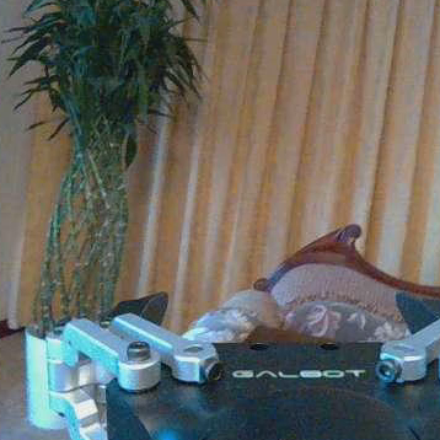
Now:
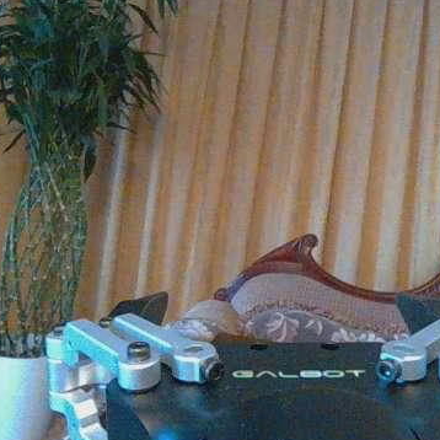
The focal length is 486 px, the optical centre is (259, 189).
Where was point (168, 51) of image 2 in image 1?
[210, 37]
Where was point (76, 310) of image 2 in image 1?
[118, 296]
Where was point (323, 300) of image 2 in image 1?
[366, 293]
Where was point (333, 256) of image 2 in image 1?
[377, 247]
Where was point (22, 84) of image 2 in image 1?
[65, 72]
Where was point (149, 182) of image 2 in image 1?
[190, 170]
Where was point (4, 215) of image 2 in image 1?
[49, 202]
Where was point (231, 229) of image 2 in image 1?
[272, 218]
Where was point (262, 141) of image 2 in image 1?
[304, 129]
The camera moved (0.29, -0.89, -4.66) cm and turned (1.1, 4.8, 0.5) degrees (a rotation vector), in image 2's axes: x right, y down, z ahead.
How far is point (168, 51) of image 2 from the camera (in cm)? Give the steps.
Match in image 1: (210, 37)
Lens distortion: small
Without the rotation = (210, 37) rotated by (-1.1, -4.8, -0.5) degrees = (168, 46)
Parallax in y = 46 - 51 = -5 px, too small to triangulate
Depth ~ 252.9 cm
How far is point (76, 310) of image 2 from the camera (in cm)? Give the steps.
Match in image 1: (118, 296)
Lens distortion: small
Without the rotation = (118, 296) rotated by (-1.1, -4.8, -0.5) degrees = (73, 310)
Parallax in x = 73 - 76 = -3 px, too small to triangulate
Depth ~ 251.1 cm
